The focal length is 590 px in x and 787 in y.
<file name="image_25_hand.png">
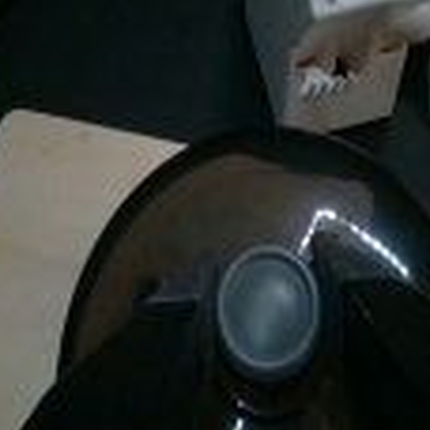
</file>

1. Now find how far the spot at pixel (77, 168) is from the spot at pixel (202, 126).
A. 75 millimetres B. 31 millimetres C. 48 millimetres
A.
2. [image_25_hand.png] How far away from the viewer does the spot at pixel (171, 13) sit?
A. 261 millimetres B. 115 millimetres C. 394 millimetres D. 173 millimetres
C.
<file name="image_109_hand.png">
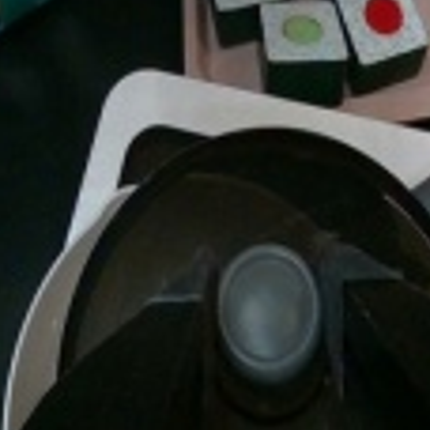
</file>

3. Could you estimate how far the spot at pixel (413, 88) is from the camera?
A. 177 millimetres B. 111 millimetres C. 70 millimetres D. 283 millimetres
D.
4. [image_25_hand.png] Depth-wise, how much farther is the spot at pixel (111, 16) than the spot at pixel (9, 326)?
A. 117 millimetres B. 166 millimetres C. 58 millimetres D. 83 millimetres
D.
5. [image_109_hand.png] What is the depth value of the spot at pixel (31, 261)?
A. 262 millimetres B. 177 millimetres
A.
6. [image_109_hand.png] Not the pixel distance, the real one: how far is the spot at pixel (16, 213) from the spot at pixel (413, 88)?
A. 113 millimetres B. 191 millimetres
B.
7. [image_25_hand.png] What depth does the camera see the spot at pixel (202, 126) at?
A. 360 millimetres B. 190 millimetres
A.
